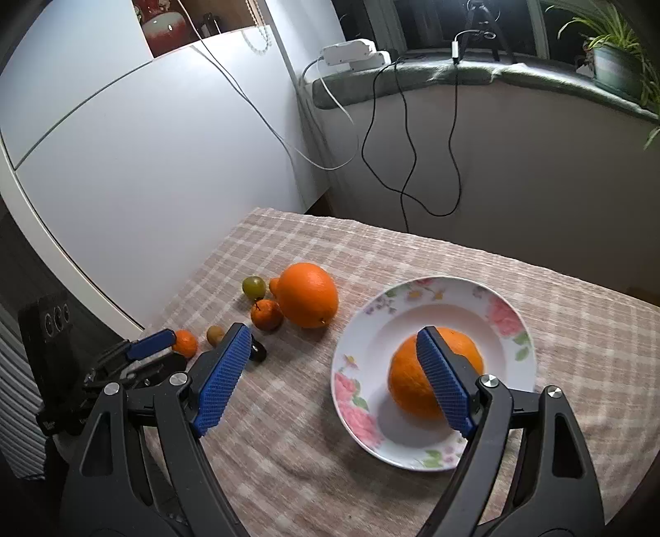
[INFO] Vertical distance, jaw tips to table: 0.125 metres
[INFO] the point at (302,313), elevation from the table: 0.042 metres
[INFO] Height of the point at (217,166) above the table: 0.123 metres
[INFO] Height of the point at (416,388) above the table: 0.059 metres
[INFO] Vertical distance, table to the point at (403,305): 0.022 metres
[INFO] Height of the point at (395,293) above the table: 0.031 metres
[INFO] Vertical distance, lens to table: 0.238 metres
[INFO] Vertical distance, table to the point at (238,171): 0.085 metres
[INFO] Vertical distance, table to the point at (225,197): 0.057 metres
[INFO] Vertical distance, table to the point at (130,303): 0.046 metres
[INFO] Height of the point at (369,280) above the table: 0.000 metres
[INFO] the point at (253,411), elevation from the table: 0.000 metres
